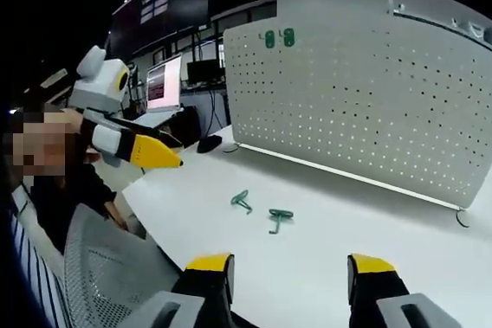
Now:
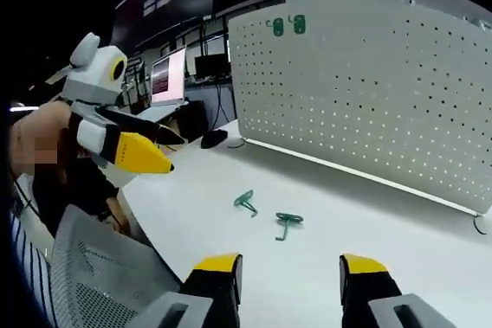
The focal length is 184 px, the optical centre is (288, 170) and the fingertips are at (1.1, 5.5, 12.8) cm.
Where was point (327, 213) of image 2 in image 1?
[316, 209]
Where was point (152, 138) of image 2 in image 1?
[161, 141]
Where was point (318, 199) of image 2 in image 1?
[309, 198]
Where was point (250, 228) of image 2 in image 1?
[246, 225]
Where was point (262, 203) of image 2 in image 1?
[256, 202]
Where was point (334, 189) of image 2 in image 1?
[323, 189]
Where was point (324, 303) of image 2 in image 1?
[319, 291]
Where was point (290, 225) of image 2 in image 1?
[282, 220]
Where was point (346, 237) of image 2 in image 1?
[332, 230]
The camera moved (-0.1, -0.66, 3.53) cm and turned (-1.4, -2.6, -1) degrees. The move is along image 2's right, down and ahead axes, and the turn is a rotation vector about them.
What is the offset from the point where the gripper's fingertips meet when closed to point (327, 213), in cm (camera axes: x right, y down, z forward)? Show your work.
Match in image 1: (316, 209)
Lens distortion: small
Without the rotation = (316, 209) rotated by (1.4, 2.6, 1) degrees = (324, 205)
Shift in y = 205 - 213 = -8 px, too small to triangulate
Estimated depth ≈ 30.5 cm
Right of the camera ≈ 6.8 cm
Down from the camera ≈ 7.4 cm
Offset = (right, down, depth) - fingertips = (6.8, 7.4, 30.5) - (1.1, 5.5, 12.8) = (5.7, 1.9, 17.7) cm
Between the fingers? no
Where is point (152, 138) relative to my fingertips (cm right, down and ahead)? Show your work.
Match in image 1: (161, 141)
Lens distortion: too large to triangulate
Estimated depth ≈ 19.3 cm
Right of the camera ≈ -18.2 cm
Down from the camera ≈ -4.2 cm
Offset = (right, down, depth) - fingertips = (-18.2, -4.2, 19.3) - (1.1, 5.5, 12.8) = (-19.3, -9.7, 6.5) cm
Between the fingers? no
